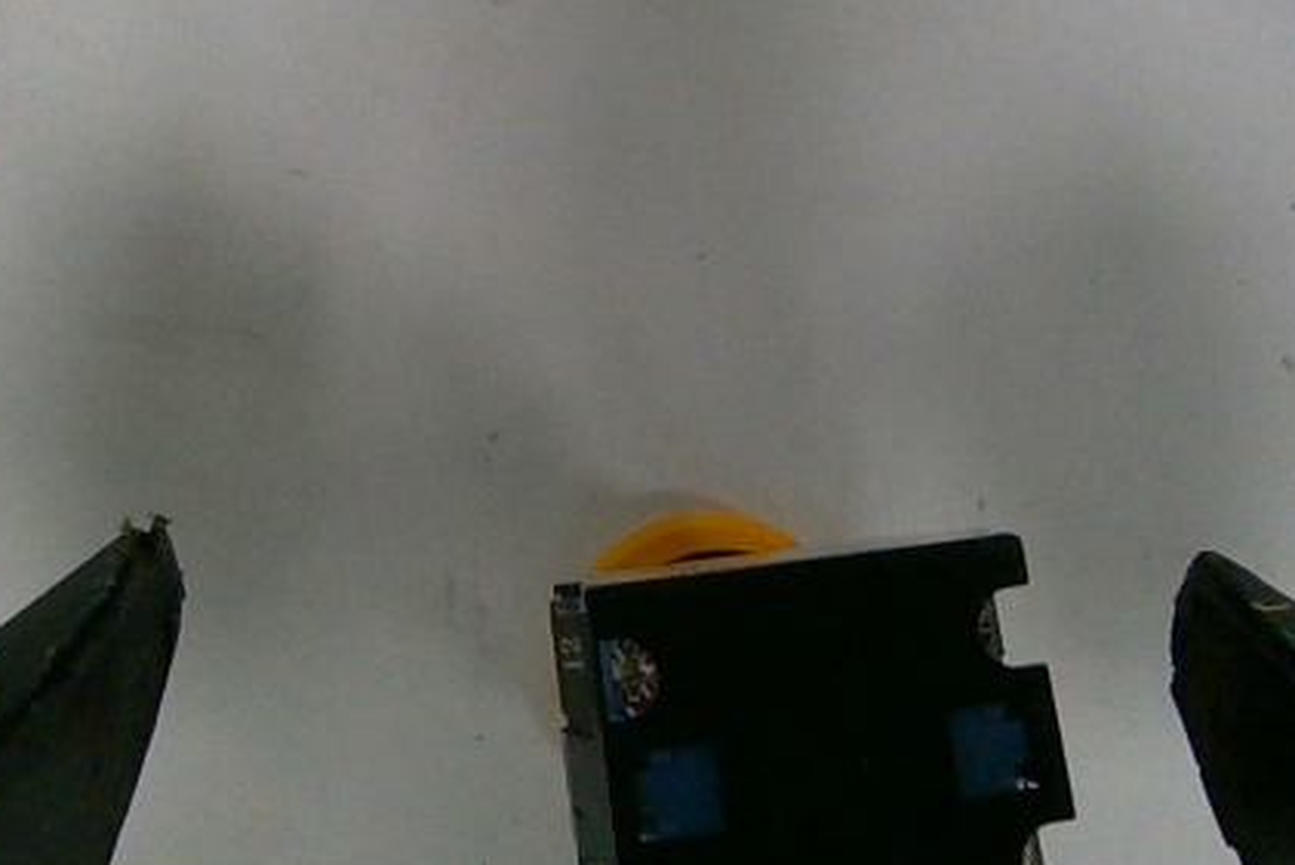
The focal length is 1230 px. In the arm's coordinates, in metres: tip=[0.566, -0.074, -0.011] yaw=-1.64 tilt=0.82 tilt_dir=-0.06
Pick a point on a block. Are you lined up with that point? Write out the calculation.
Block: pixel (819, 758)
Spot straight below the gripper: (656, 540)
Error right in the picture ≈ 0.010 m
Error up in the picture ≈ -0.015 m
Picture right, in the arm's axes = (cos(yaw), sin(yaw)) = (cos(-1.64), sin(-1.64)) = (-0.069, -0.998)
Picture up, in the arm's axes = (-sin(yaw), cos(yaw)) = (0.998, -0.069)
Move = error right × picture right + error up × picture up = 0.010 × (-0.069, -0.998) + (-0.015) × (0.998, -0.069) = (-0.016, -0.009) m
New position = tip + move = (0.566, -0.074) + (-0.016, -0.009) = (0.550, -0.083) m
Length of the move = √((-0.016)² + (-0.009)²) = 0.018 m
Lined up (within 0.02 m)? 0.018 < 0.02, so yes
